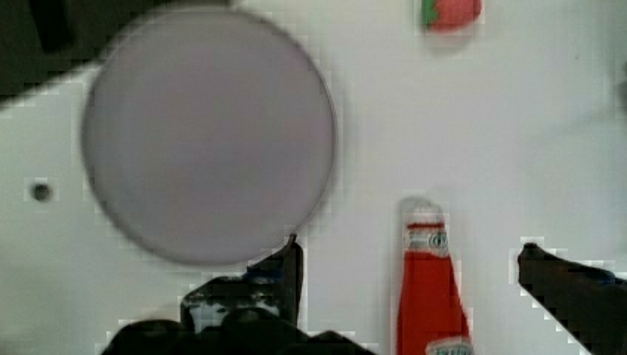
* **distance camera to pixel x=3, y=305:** 0.405 m
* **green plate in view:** 0
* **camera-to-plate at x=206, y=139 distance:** 0.390 m
